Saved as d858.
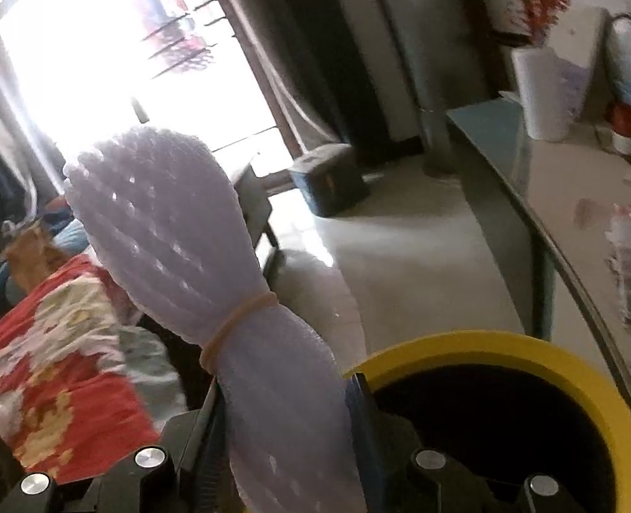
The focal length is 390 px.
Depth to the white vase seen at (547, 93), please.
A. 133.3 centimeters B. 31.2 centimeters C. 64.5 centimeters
C
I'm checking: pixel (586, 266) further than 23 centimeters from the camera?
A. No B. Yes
B
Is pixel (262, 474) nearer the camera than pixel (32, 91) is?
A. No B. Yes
B
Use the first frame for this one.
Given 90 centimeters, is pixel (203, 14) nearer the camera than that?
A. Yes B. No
B
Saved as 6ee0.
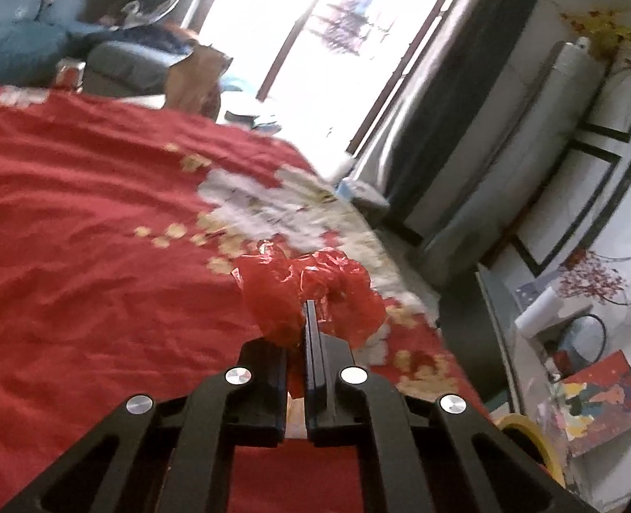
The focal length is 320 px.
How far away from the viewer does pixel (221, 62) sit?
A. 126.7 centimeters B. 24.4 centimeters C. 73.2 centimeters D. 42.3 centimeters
C
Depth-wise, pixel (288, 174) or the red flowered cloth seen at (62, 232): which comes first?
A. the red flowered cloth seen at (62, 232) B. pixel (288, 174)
A
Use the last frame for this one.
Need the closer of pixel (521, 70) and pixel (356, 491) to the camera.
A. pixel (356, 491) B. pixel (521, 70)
A
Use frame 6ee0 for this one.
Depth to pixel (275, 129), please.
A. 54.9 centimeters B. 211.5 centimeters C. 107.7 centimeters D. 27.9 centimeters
C
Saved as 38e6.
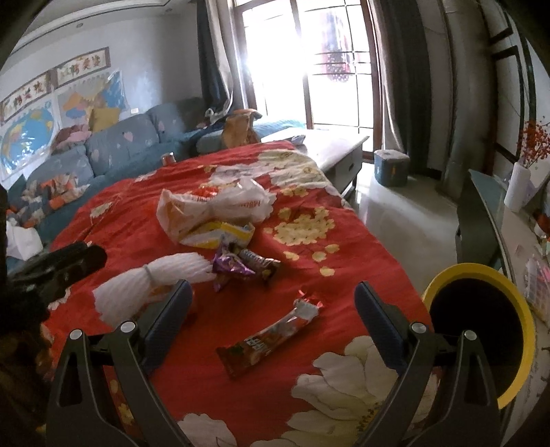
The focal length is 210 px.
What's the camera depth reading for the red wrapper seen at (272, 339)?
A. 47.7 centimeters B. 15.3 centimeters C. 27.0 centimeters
B
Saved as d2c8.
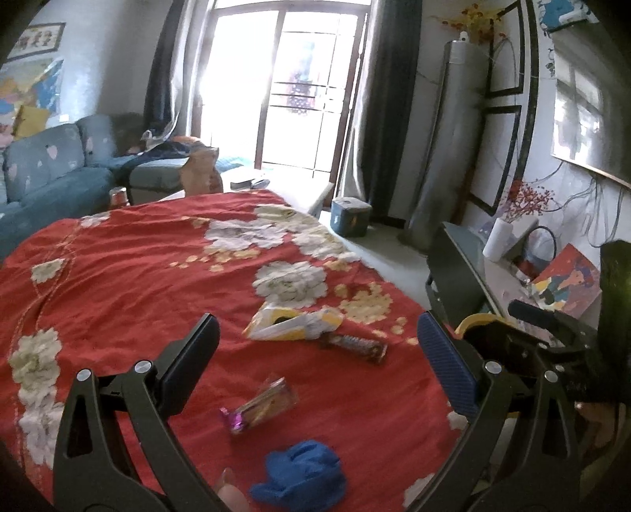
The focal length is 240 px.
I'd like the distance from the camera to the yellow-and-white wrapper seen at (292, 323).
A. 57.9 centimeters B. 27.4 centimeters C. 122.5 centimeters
B
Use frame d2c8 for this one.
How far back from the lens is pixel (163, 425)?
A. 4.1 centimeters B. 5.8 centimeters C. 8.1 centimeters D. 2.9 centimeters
A
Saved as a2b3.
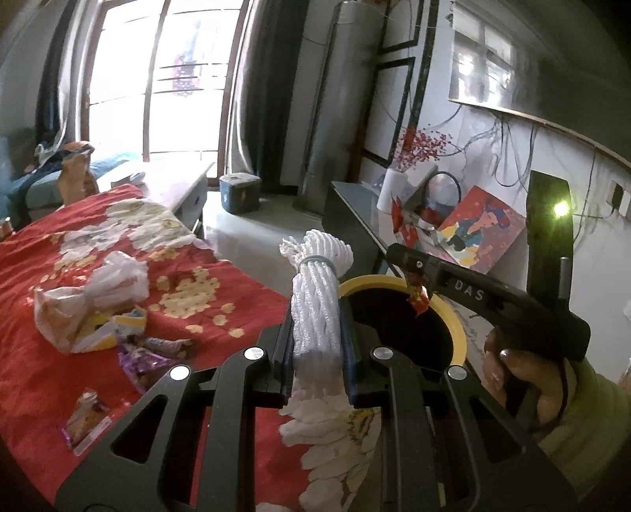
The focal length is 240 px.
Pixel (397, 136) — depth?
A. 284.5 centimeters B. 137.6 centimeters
B
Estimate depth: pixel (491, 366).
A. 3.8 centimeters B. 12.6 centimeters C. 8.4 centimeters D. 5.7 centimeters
B
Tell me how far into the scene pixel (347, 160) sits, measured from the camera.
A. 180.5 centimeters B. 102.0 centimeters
A
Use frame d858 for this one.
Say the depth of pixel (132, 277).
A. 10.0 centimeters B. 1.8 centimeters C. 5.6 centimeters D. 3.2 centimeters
A
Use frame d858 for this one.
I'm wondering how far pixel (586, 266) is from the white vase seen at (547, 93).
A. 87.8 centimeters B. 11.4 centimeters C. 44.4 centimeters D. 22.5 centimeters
C
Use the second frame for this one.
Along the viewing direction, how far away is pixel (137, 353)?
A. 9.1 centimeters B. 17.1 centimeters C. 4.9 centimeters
B
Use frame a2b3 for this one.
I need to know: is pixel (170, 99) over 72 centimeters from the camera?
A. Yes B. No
A
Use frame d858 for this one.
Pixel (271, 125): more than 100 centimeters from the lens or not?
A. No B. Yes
B
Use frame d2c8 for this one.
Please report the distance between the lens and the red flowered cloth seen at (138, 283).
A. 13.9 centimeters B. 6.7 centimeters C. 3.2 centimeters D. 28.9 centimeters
D
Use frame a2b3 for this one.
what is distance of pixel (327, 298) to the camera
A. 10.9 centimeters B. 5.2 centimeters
A
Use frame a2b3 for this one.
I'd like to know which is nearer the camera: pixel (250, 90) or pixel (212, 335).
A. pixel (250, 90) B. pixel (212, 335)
B
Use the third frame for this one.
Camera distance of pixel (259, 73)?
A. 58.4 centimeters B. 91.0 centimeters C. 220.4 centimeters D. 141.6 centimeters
C
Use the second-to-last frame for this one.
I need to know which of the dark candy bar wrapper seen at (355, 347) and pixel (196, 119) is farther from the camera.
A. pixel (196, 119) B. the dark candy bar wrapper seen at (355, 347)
A
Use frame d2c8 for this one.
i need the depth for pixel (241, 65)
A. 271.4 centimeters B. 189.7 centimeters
B
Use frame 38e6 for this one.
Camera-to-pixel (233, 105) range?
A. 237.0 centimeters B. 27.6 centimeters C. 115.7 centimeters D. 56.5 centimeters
A
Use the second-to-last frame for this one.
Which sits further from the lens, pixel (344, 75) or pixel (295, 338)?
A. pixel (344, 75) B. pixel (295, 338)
A
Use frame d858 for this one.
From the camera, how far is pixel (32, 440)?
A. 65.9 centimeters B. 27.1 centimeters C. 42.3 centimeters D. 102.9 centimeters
B
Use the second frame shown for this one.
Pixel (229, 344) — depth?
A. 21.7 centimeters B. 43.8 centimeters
A
